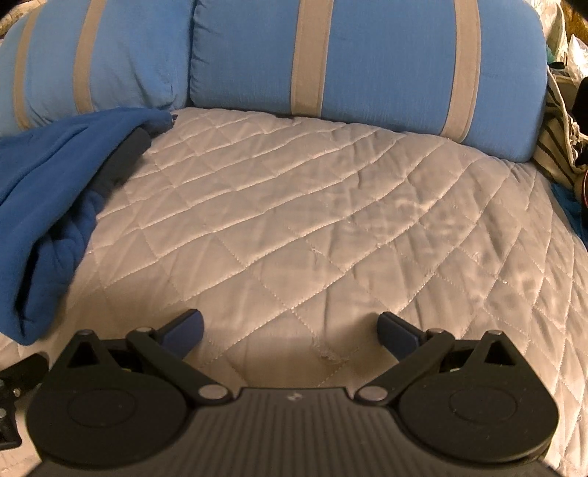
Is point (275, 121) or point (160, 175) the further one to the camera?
point (275, 121)

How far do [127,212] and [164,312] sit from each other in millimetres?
104

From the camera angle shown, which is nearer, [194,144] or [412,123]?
[194,144]

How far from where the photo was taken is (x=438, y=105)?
1.002ft

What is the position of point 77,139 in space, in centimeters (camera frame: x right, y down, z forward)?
(-22.1, -11.7, 20.5)

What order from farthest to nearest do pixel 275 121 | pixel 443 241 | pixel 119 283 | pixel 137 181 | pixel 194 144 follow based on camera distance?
pixel 275 121 → pixel 194 144 → pixel 137 181 → pixel 443 241 → pixel 119 283

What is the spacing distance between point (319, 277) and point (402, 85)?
0.299 m

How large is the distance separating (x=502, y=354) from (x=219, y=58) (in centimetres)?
40.8

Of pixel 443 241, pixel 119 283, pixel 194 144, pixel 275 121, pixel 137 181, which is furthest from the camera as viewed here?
pixel 275 121

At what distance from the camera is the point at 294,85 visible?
0.313m

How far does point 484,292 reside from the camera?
15.4 centimetres

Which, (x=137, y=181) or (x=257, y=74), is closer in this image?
(x=137, y=181)

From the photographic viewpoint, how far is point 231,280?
15.9 cm

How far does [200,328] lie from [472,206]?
241 millimetres

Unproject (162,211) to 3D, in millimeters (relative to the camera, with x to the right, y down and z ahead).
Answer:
(-100, -32, 197)

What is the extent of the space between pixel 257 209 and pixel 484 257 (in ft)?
0.584

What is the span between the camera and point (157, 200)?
20.7 centimetres

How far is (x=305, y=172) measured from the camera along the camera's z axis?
241 millimetres

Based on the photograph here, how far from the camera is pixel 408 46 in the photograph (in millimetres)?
266

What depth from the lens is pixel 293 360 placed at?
12.9 centimetres

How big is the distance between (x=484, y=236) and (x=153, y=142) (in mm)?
347

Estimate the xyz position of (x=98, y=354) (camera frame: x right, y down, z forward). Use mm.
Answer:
(-59, 31, 65)

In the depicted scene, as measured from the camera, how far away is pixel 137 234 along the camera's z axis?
0.593 ft
